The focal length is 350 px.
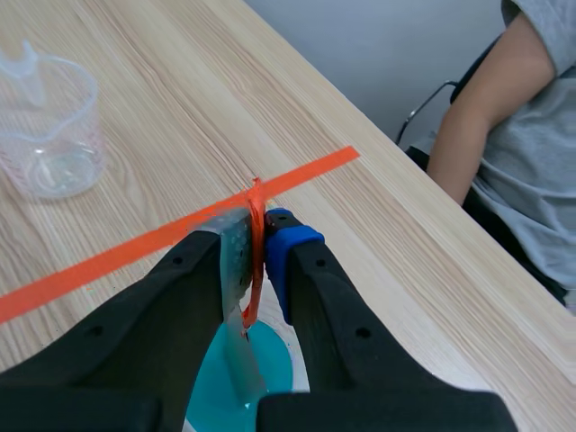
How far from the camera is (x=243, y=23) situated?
21.12 inches

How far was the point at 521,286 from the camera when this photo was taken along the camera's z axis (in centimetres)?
38.2

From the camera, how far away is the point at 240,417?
22.3 centimetres

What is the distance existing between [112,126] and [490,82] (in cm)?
54.4

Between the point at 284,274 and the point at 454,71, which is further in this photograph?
the point at 454,71

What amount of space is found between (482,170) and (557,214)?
0.137 m

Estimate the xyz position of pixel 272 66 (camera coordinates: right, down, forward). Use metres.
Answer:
(-0.030, -0.208, 0.494)

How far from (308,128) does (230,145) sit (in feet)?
0.343

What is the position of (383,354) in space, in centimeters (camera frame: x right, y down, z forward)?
(1.6, 2.5, 6.1)

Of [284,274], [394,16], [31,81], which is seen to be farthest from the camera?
[394,16]

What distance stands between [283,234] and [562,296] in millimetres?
706

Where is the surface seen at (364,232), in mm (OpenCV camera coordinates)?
(75, 20, 369)

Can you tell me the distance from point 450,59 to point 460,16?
0.098 m

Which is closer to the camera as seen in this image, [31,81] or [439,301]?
[31,81]

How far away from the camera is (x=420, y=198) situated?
1.377 feet

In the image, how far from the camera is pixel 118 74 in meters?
0.410

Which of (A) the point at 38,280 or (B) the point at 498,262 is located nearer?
(A) the point at 38,280

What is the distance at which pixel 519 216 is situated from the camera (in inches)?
23.13

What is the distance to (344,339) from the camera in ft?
0.211

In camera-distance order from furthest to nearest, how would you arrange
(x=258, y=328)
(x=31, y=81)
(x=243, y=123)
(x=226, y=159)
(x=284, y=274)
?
(x=243, y=123), (x=226, y=159), (x=31, y=81), (x=258, y=328), (x=284, y=274)

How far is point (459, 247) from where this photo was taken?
1.281ft

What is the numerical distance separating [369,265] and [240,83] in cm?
28.4

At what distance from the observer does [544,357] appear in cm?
33.7
